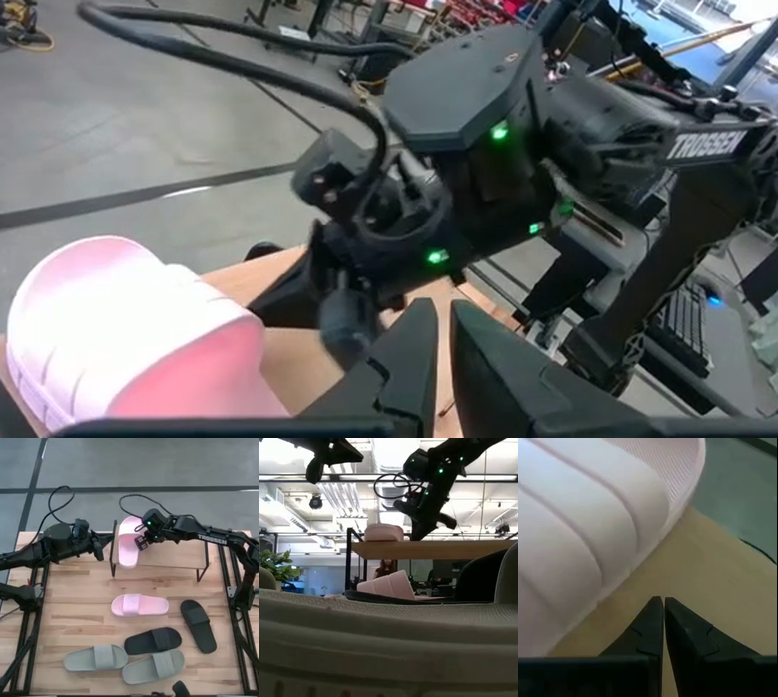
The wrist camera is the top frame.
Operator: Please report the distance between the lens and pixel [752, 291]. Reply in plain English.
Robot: 373.7 centimetres.
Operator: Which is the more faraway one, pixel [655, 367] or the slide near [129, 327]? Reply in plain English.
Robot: Pixel [655, 367], I'd say.
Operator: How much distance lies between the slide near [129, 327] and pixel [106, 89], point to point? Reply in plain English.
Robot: 274.8 centimetres or so.
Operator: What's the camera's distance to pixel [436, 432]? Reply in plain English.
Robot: It's roughly 55.2 centimetres from the lens.
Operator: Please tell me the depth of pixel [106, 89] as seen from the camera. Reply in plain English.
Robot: 252.4 centimetres.
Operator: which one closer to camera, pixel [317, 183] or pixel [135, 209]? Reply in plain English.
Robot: Pixel [317, 183] is in front.
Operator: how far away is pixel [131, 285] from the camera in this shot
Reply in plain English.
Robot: I'd say 26.8 centimetres.
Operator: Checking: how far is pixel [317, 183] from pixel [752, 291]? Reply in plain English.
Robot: 461.6 centimetres
